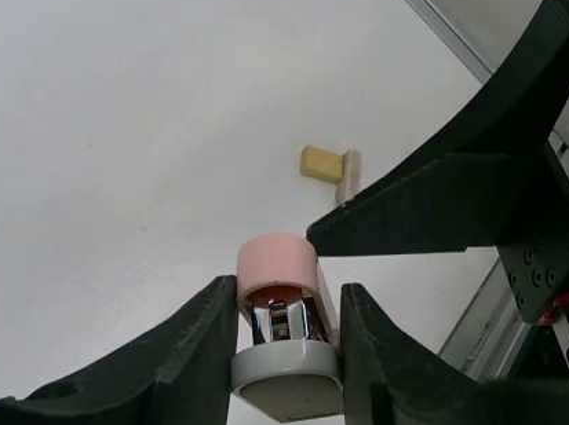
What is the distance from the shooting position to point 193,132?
1.331 feet

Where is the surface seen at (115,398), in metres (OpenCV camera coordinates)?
(-0.022, 0.024, 0.069)

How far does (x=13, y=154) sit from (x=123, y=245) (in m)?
0.088

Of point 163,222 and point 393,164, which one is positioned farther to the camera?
point 393,164

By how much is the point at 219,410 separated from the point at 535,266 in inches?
4.84

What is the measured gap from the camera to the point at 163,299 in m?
0.346

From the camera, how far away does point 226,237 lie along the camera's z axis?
38.3cm

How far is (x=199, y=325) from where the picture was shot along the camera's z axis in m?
0.108

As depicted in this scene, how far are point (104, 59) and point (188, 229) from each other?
141 mm

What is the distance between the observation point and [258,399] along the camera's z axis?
5.27 inches

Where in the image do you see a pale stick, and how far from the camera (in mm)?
[353,172], 432 mm

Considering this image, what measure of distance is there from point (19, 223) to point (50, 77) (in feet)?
0.359

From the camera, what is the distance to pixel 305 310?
0.134 meters

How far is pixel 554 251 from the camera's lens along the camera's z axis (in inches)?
6.82

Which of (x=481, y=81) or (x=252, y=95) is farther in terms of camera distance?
(x=481, y=81)

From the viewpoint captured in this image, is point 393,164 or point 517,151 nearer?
point 517,151

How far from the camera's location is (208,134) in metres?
0.411

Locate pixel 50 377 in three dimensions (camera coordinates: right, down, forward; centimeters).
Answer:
(-13.1, 9.3, 30.2)

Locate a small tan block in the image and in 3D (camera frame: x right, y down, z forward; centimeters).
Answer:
[320,161], at (2.9, -4.0, 43.1)
